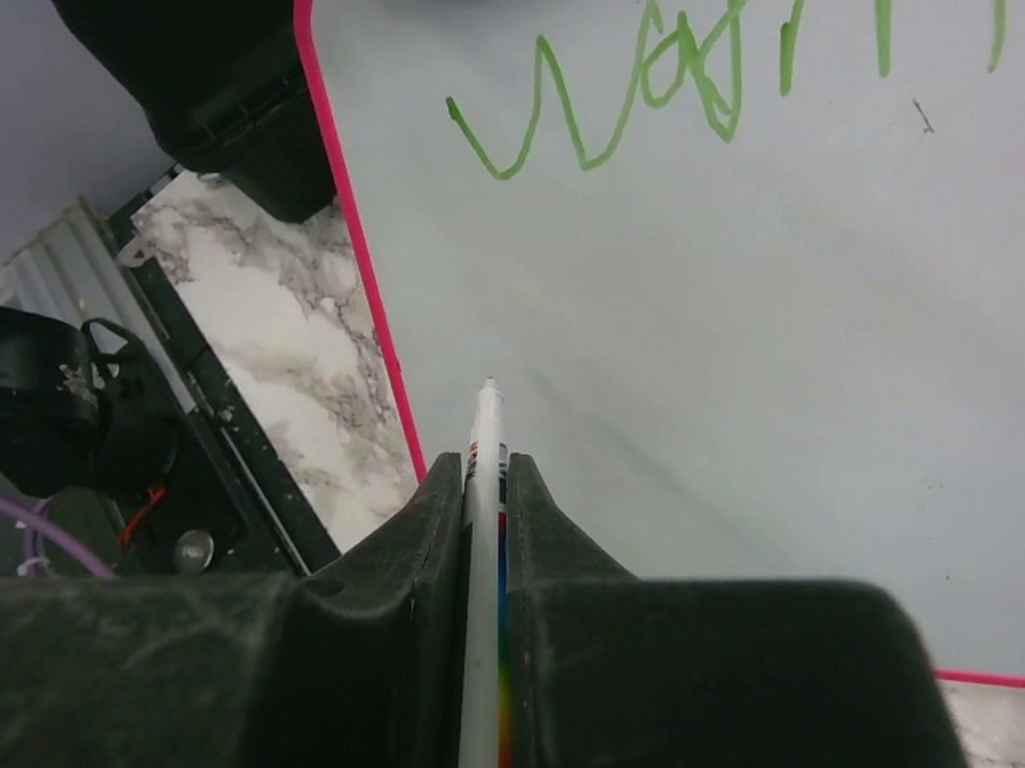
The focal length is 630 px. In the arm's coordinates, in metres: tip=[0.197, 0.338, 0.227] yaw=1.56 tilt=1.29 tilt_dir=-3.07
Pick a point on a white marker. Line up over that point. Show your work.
White marker: pixel (478, 735)
Where the gripper would land: (491, 470)
Error right in the picture ≈ 0.014 m (measured parallel to the ground, though from here the point appears left of the landing spot)
Error up in the picture ≈ -0.051 m
Picture right, in the arm's axes = (cos(yaw), sin(yaw)) = (cos(1.56), sin(1.56)) = (0.011, 1.000)
Picture up, in the arm's axes = (-sin(yaw), cos(yaw)) = (-1.000, 0.011)
Move = error right * picture right + error up * picture up = 0.014 * (0.011, 1.000) + (-0.051) * (-1.000, 0.011) = (0.051, 0.013) m
Target = tip + move = (0.197, 0.338) + (0.051, 0.013) = (0.248, 0.351) m
Length of the move = sqrt(0.051^2 + 0.013^2) = 0.053 m
Lined up before moving (within 0.02 m)? 0.053 >= 0.02, so no
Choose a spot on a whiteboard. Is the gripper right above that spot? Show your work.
Whiteboard: pixel (739, 296)
Where the gripper would land: (491, 470)
Error right in the picture ≈ 0.067 m
Error up in the picture ≈ 0.069 m
Picture right, in the arm's axes = (cos(yaw), sin(yaw)) = (cos(1.56), sin(1.56)) = (0.011, 1.000)
Picture up, in the arm's axes = (-sin(yaw), cos(yaw)) = (-1.000, 0.011)
Move = error right * picture right + error up * picture up = 0.067 * (0.011, 1.000) + 0.069 * (-1.000, 0.011) = (-0.068, 0.068) m
Target = tip + move = (0.197, 0.338) + (-0.068, 0.068) = (0.129, 0.406) m
Length of the move = sqrt((-0.068)^2 + 0.068^2) = 0.096 m
Lined up (within 0.02 m)? 0.096 >= 0.02, so no
